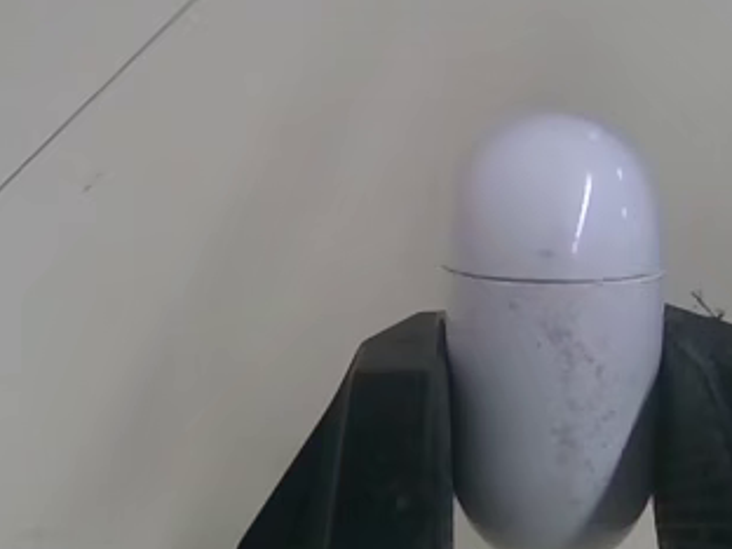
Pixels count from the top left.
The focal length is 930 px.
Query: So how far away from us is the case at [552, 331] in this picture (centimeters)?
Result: 7.7 centimeters
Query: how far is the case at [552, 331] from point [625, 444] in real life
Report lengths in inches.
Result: 0.5 inches
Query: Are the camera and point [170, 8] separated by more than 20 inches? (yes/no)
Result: no
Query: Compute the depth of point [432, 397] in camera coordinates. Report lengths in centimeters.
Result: 7.6 centimeters
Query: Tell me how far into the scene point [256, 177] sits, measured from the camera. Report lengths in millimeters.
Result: 337 millimeters
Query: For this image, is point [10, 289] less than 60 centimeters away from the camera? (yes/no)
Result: yes
